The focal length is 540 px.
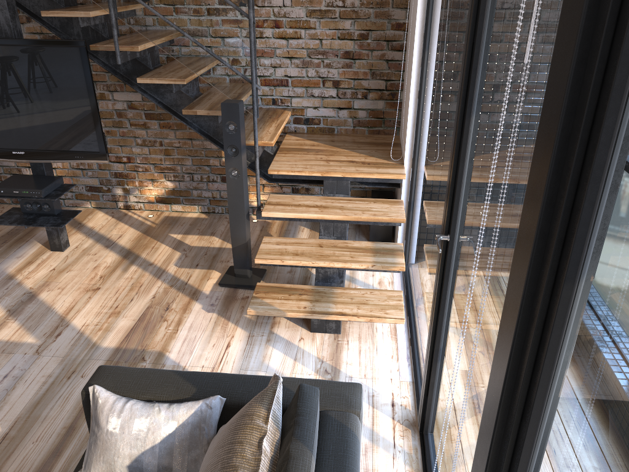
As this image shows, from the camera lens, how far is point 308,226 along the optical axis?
4481mm

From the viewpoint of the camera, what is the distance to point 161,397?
189cm

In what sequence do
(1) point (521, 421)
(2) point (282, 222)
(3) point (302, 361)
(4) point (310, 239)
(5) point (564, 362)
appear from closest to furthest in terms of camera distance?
1. (5) point (564, 362)
2. (1) point (521, 421)
3. (3) point (302, 361)
4. (4) point (310, 239)
5. (2) point (282, 222)

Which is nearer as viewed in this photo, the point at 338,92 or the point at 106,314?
the point at 106,314

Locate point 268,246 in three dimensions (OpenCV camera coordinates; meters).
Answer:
(-0.29, 0.01, 3.35)

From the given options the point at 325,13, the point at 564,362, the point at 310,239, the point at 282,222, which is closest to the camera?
the point at 564,362

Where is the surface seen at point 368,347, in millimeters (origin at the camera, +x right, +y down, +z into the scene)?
(303, 580, 3066)

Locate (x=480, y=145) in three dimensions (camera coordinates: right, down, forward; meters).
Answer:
(0.50, -0.30, 1.65)

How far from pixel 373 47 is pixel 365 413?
262 cm

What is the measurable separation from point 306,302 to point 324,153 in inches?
46.4

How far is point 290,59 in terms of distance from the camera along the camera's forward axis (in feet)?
13.3

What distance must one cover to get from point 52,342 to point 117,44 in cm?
174

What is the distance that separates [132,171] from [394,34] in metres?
2.38

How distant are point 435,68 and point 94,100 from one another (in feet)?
6.73

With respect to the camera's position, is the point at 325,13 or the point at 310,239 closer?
the point at 310,239

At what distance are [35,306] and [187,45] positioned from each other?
186 cm

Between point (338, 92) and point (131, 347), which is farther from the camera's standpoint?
point (338, 92)

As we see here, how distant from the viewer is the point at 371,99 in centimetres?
413

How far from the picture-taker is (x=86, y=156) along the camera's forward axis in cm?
354

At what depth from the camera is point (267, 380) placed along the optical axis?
196 centimetres

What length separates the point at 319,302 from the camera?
314cm

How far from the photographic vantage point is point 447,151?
2.19 meters

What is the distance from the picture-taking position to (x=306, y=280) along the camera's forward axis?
371 centimetres
